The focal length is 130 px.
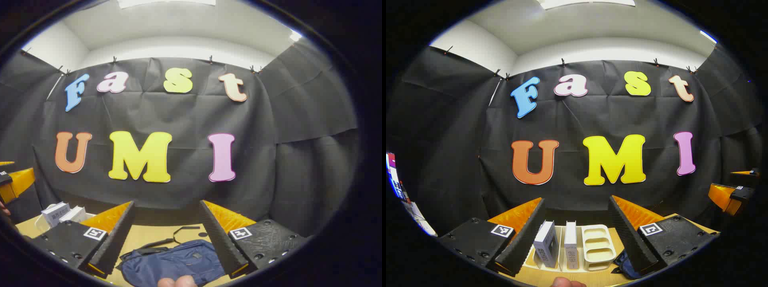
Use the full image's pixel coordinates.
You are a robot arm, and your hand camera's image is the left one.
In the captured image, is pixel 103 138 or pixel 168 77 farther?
pixel 168 77

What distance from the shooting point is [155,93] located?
2.528 feet

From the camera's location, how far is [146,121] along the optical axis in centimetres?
72.0

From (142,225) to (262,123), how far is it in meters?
1.090

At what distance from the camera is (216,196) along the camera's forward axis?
0.701 metres

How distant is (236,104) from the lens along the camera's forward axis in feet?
2.755

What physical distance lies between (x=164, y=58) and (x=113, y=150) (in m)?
0.891

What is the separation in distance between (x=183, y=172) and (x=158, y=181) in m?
0.148

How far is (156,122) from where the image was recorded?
731mm

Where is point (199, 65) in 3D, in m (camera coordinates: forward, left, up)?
(0.879, -0.104, 0.694)

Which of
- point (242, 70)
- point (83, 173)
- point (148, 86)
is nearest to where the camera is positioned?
point (83, 173)

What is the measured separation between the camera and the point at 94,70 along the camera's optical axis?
2.318 feet

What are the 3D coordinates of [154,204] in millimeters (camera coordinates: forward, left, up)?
(626, 187, -378)

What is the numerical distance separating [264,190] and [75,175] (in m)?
1.244

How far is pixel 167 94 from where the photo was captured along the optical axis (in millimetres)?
780

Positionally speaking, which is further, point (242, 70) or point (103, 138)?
point (242, 70)

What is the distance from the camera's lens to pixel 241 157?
76.3 cm

